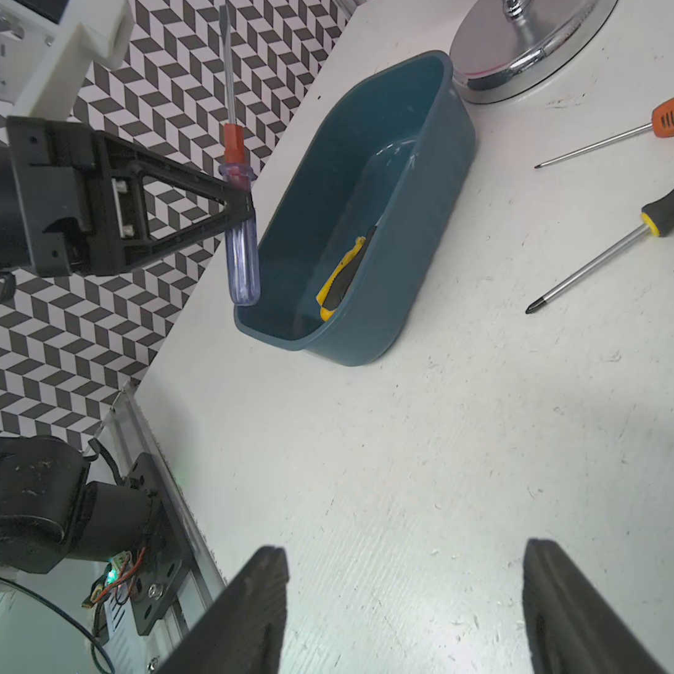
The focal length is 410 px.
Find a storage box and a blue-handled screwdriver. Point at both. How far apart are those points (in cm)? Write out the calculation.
Storage box: at (370, 305), depth ~ 26.7 cm
Blue-handled screwdriver: at (242, 267), depth ~ 26.6 cm
Offset in the image plane ~ 8.6 cm
Depth offset = 26.7 - 26.6 = 0.1 cm
Total distance = sqrt(offset in the image plane**2 + depth offset**2) = sqrt(8.6**2 + 0.1**2) = 8.6 cm
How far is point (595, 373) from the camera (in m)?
0.202
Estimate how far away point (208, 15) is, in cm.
56.5
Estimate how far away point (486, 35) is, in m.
0.352
